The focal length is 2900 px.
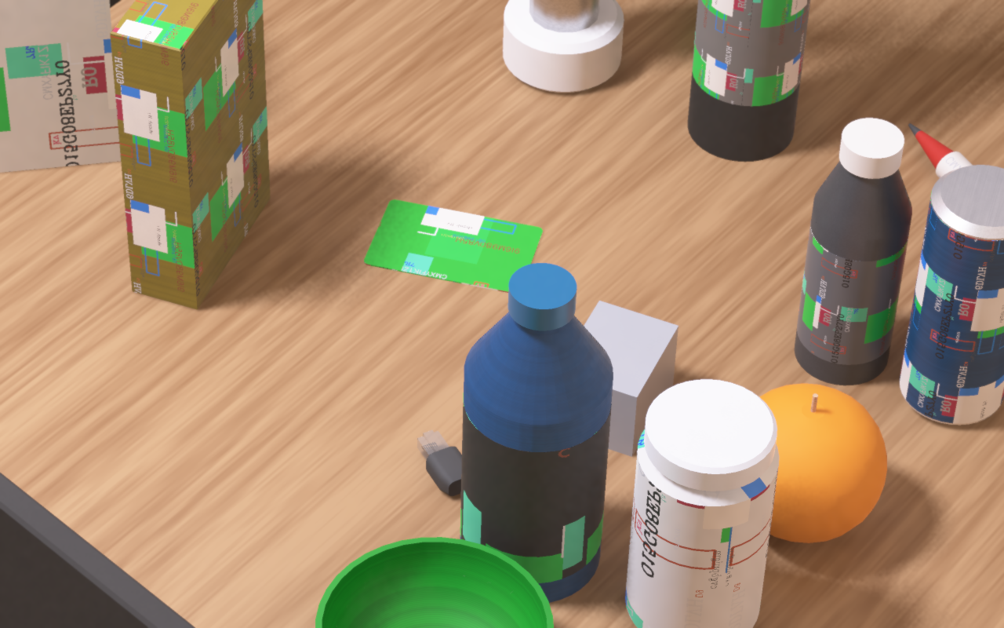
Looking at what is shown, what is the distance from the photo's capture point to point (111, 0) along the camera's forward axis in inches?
79.78

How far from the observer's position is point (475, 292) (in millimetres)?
1524

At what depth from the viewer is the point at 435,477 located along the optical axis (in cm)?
141.6

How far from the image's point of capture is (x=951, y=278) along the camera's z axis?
1394 mm

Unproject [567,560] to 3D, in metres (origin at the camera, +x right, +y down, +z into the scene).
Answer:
(0.031, 0.115, 1.354)

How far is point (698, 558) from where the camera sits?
129.7cm

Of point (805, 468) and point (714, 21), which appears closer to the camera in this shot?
point (805, 468)

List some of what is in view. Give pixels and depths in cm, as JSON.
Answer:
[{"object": "bottle", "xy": [538, 434], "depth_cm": 128.9}, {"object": "card", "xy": [452, 245], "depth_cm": 154.9}]

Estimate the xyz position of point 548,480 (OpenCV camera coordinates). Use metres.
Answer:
(0.021, 0.075, 1.311)

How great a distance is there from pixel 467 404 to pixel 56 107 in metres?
0.369

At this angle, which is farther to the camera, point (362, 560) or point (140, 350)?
point (140, 350)

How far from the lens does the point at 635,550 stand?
1.325 metres

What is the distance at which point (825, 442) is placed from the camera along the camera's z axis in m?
1.356

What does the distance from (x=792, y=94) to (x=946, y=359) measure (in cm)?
22.3

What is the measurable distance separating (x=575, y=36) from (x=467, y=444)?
0.376 meters

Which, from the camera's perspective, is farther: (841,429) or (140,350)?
(140,350)

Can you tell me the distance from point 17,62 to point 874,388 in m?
0.481

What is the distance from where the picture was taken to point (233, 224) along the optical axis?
5.008ft
